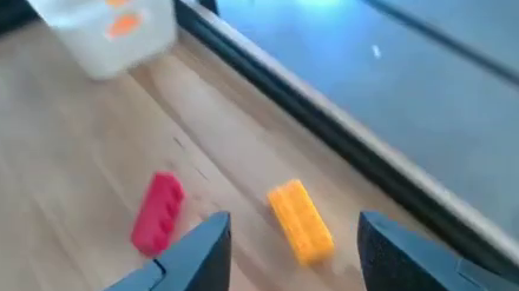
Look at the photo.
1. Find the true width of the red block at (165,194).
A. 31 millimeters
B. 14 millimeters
A
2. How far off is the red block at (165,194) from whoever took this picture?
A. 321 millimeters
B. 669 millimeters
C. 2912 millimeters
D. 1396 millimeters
A
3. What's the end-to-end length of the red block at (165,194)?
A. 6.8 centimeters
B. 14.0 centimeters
A
